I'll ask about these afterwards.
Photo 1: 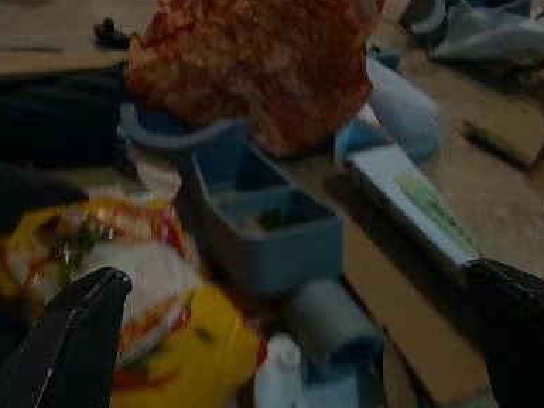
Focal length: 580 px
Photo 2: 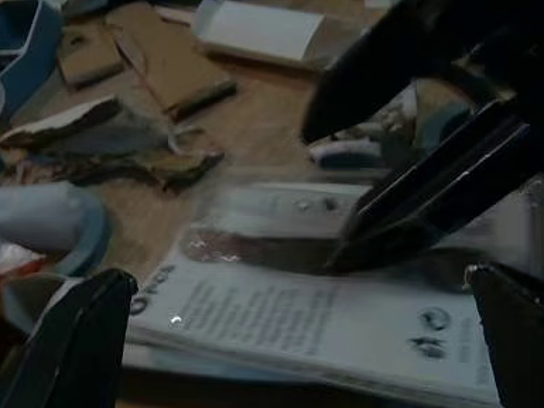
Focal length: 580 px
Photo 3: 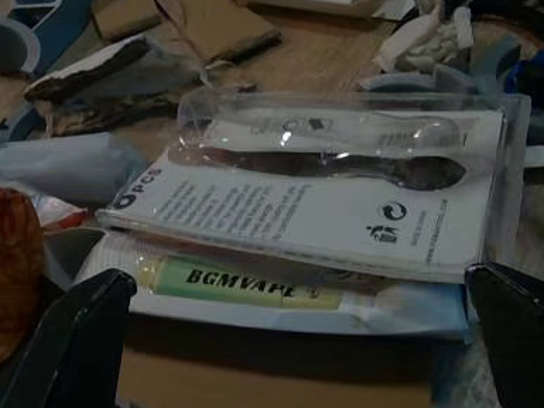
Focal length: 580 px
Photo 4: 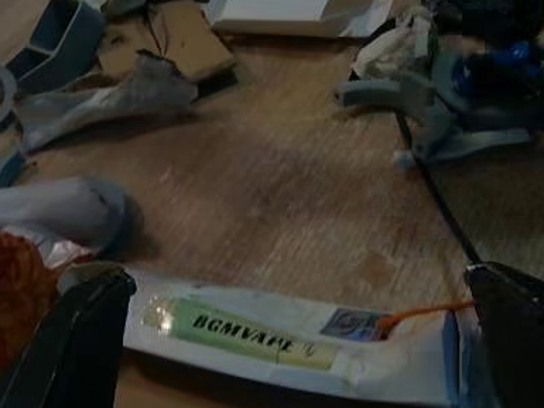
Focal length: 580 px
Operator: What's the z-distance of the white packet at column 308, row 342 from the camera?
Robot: 18.8 centimeters, roughly.
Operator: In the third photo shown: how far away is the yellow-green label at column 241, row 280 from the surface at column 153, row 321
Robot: About 4.7 centimeters.
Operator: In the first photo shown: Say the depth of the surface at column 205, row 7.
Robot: Estimated at 35.3 centimeters.
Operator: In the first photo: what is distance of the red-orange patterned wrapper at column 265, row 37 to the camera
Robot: It's about 30.4 centimeters away.
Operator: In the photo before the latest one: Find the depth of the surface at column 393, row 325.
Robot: That's 16.6 centimeters.
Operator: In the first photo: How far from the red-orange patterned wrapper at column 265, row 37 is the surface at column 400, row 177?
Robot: Approximately 10.3 centimeters.
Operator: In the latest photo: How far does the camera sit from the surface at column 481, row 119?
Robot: 26.6 centimeters from the camera.
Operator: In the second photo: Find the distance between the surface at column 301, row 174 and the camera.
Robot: Looks like 27.5 centimeters.
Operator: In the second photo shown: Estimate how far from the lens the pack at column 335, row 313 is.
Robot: Maybe 19.4 centimeters.
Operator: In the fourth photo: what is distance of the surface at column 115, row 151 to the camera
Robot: It's roughly 33.7 centimeters from the lens.
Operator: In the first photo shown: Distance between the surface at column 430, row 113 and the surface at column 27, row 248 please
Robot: Best guess: 23.4 centimeters.
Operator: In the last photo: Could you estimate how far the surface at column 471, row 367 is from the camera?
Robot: Roughly 19.8 centimeters from the viewpoint.
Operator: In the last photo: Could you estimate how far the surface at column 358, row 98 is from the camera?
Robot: It's roughly 29.6 centimeters from the lens.
